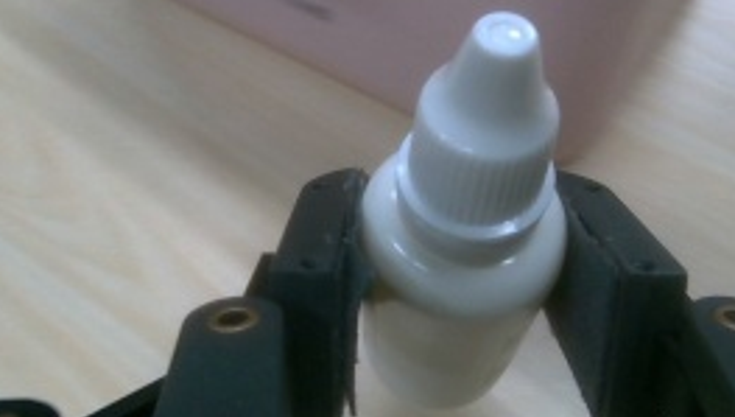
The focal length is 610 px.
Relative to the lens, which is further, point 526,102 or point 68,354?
point 68,354

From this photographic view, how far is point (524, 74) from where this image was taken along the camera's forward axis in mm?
62

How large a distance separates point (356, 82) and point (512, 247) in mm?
133

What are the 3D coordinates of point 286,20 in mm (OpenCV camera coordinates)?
(-26, -61, 196)

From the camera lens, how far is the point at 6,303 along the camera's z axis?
18.0cm

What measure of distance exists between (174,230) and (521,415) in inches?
4.41

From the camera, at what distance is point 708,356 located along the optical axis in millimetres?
62

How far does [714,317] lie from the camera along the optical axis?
2.65 inches

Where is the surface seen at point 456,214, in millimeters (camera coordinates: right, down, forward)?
(11, 1, 74)

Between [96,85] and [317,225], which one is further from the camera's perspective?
[96,85]

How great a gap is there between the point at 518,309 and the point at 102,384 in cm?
12.7

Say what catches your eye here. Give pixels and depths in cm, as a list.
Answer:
- small white dropper bottle (459, 261): 7.9 cm

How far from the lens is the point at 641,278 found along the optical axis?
0.232 ft

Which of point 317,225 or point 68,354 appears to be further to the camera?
point 68,354

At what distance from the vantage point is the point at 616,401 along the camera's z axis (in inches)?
2.96

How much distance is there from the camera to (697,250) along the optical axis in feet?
0.546

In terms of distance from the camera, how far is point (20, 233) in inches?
7.57

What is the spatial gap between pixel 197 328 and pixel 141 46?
19.3cm
